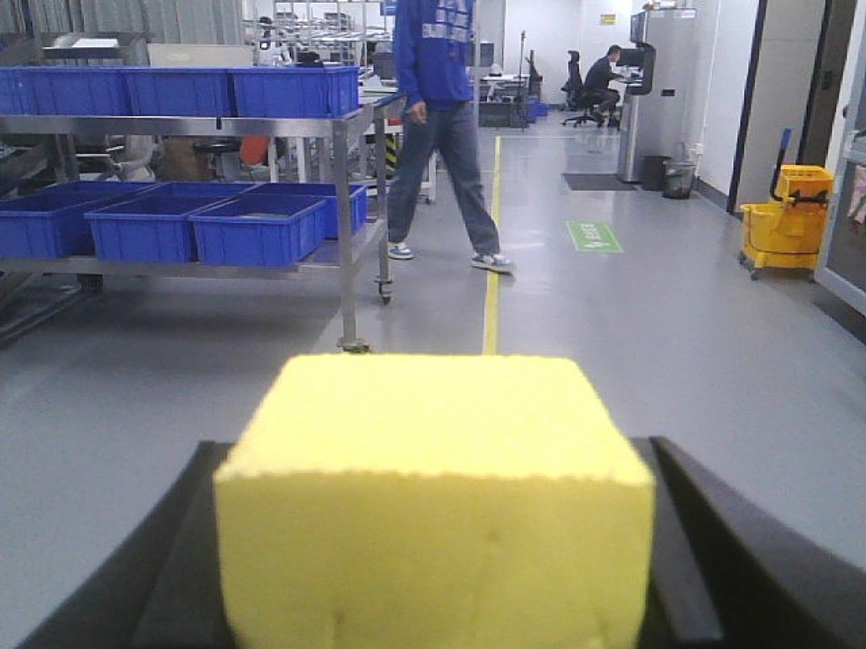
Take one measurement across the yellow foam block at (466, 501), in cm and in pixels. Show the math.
True size ≈ 4.8 cm
Endpoints: (215, 501), (654, 501)
Size in pixels = 654 - 215 = 439 px
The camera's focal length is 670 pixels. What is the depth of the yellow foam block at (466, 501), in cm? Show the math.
Depth = focal length × true size / size in pixels = 670 × 4.8 / 439 = 7.3 cm
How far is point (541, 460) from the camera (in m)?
0.074
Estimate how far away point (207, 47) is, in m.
2.264
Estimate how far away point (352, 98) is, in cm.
231.5
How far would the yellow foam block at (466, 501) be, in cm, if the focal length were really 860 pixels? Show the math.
Depth = focal length × true size / size in pixels = 860 × 4.8 / 439 = 9.4 cm
